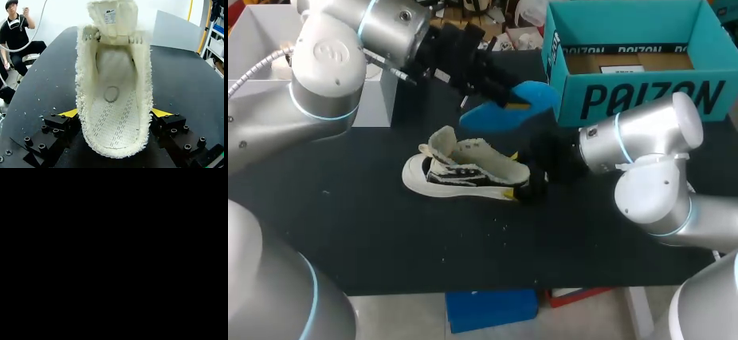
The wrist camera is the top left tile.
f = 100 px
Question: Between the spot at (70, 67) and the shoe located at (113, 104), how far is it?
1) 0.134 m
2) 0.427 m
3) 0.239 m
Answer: 1

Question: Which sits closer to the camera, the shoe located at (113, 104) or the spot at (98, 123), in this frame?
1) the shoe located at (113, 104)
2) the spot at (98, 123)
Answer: 2

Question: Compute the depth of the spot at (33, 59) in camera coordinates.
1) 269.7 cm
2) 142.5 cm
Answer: 2

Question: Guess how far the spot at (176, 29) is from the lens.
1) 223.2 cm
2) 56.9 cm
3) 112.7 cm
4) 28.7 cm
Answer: 4

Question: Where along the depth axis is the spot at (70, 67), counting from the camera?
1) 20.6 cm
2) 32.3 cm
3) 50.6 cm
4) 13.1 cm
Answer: 1

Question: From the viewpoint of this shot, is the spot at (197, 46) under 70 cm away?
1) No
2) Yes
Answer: 2

